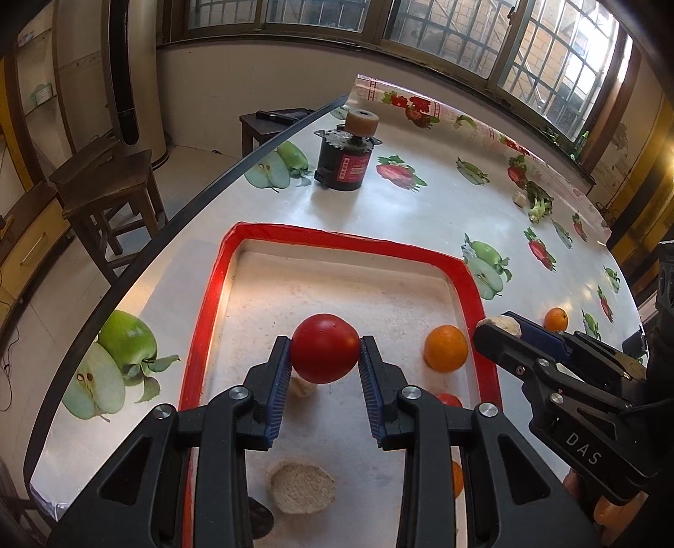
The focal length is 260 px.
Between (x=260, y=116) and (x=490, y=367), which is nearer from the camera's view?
(x=490, y=367)

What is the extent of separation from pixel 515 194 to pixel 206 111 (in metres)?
1.745

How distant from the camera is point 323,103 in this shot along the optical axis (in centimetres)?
114.2

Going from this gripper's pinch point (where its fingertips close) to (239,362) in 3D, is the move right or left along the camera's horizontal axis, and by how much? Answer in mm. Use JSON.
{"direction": "left", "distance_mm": 55}

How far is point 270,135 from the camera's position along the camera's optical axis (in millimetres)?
893

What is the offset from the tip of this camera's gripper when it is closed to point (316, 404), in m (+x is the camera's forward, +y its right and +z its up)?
(0.019, -0.004, -0.046)

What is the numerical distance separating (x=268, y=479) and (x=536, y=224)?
543 mm

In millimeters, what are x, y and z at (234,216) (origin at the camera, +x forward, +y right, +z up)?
(215, -79, 53)

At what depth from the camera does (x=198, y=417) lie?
0.232 ft

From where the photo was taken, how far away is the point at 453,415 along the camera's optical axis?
7.0 cm

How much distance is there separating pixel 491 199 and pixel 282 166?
344 mm

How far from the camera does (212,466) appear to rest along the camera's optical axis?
1.85 inches

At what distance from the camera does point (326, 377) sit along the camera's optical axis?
0.366ft

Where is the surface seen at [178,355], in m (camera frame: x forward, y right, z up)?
(0.151, -0.099, -0.054)

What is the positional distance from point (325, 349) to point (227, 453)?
0.206ft

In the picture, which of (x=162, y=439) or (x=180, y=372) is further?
(x=180, y=372)

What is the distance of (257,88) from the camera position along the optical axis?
114.7 cm

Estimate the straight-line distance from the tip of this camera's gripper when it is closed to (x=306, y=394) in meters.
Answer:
0.038

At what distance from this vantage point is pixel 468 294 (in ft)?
0.665

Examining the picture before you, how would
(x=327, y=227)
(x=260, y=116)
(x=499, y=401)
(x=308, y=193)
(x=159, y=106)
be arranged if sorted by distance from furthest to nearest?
1. (x=159, y=106)
2. (x=260, y=116)
3. (x=308, y=193)
4. (x=327, y=227)
5. (x=499, y=401)

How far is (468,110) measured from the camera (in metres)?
0.909

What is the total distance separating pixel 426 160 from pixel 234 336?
15.66 inches

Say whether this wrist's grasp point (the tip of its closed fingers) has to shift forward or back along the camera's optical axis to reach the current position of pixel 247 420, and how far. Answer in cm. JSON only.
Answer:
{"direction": "back", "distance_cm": 5.9}

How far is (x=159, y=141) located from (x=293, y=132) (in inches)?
67.56

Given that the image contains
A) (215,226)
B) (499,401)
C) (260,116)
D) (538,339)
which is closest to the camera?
(538,339)

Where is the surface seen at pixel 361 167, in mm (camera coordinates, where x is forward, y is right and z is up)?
(266, 42, 120)

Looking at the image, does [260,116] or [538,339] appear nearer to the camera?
[538,339]
